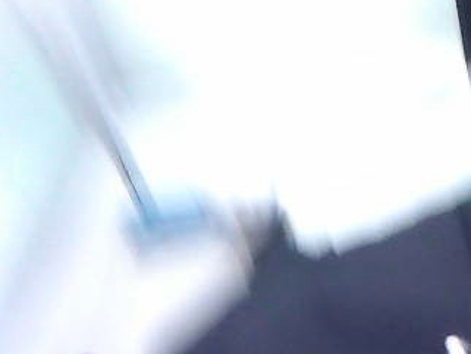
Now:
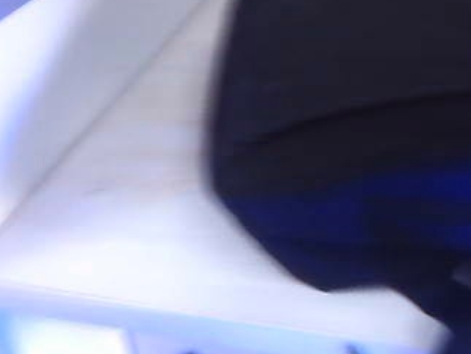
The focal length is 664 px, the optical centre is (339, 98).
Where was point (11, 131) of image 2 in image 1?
out of view
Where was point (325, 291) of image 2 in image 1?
out of view
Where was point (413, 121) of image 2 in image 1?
out of view
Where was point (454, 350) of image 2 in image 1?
out of view
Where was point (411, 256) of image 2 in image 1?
out of view
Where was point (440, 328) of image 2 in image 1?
out of view
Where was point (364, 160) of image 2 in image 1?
out of view
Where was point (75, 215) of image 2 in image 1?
out of view
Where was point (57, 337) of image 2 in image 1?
out of view
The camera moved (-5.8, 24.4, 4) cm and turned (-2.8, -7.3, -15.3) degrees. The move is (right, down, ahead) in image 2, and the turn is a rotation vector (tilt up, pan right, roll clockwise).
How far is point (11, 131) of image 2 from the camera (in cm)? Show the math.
Same point in image 1: out of view, so can't triangulate
Estimated depth ≈ 46.7 cm
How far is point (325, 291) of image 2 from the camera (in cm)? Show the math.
Same point in image 1: out of view, so can't triangulate
Estimated depth ≈ 40.6 cm
